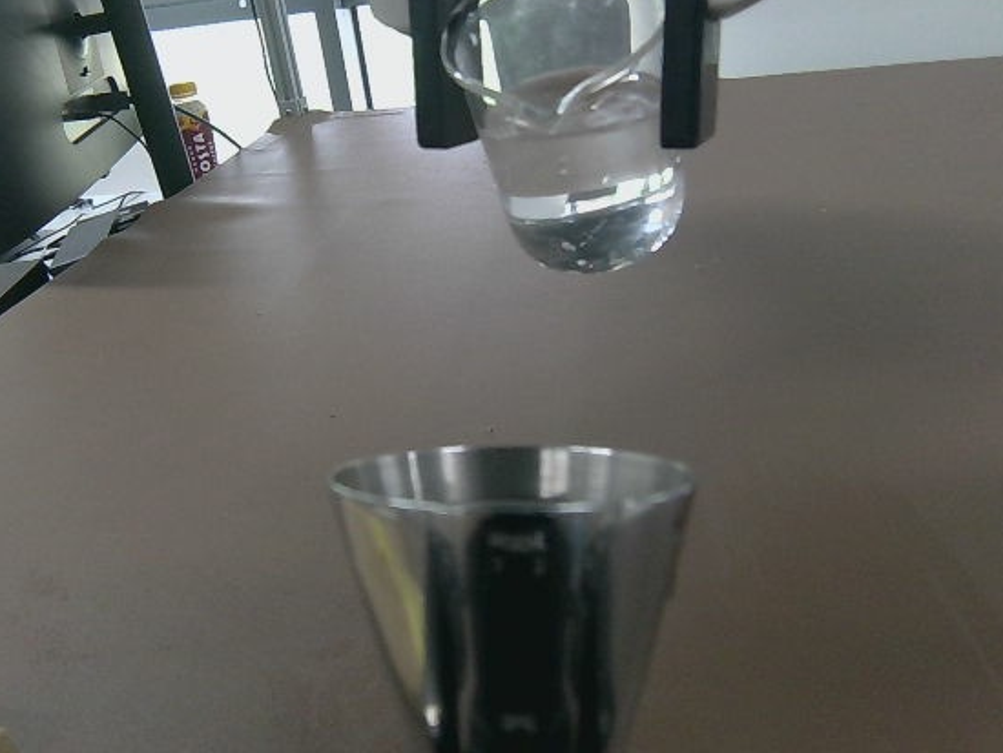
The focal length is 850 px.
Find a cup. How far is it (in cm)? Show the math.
Position in the image: (551, 51)
Endpoints: (475, 122), (659, 105)
Apparent size = √((659 - 475)² + (122 - 105)²) = 185 px
True size ≈ 4.0 cm
Depth = focal length × true size / apparent size = 850 × 4.0 / 185 = 18.4 cm
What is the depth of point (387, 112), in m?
1.19
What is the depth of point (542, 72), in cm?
17.9
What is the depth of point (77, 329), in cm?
65.4
